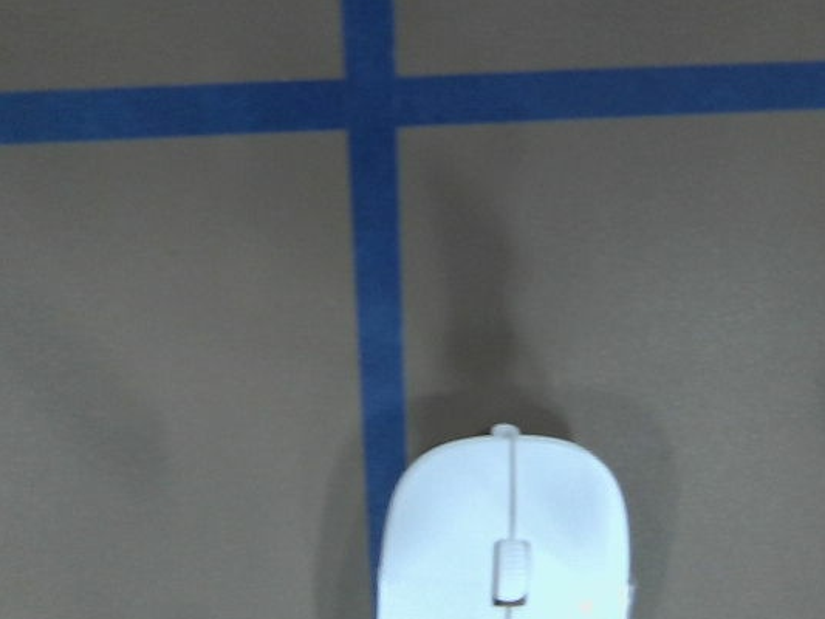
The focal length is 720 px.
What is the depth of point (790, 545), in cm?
19.0
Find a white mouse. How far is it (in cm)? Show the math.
Position in the image: (508, 537)
Endpoints: (386, 526), (627, 526)
Apparent span = 627 - 386 = 241 px
Actual span ~ 5.5 cm
Depth = focal length * actual span / apparent span = 720 * 5.5 / 241 = 16.4 cm
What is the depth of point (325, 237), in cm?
15.2
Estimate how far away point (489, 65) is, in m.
0.143
